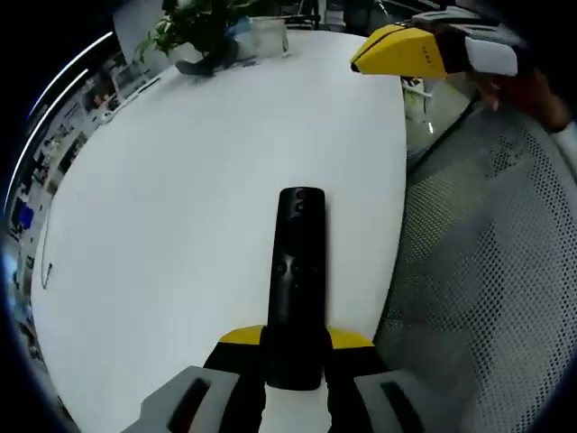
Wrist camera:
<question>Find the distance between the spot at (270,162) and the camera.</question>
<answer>17.9 centimetres</answer>
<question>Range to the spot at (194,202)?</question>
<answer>16.4 centimetres</answer>
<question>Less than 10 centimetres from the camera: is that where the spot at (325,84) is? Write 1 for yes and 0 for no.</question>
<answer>0</answer>
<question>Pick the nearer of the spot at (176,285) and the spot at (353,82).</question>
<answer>The spot at (176,285)</answer>
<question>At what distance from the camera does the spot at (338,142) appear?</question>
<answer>19.0 centimetres</answer>
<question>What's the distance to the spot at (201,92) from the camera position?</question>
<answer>27.7 centimetres</answer>
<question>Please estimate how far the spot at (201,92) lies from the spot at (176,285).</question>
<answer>37.8 centimetres</answer>
